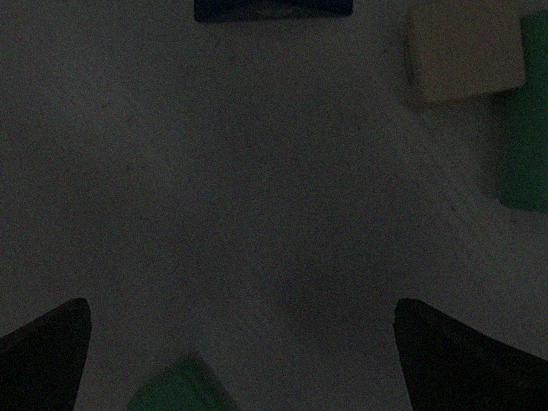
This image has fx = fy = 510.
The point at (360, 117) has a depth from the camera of 191 millimeters.
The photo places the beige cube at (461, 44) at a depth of 160 millimeters.
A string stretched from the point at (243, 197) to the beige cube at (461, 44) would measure 92 millimeters.
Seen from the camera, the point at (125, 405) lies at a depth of 215 millimeters.
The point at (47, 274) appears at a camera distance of 214 millimeters.
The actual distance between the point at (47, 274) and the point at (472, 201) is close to 175 millimeters.
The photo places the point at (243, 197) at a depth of 199 millimeters.
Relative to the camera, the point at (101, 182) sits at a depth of 206 millimeters.
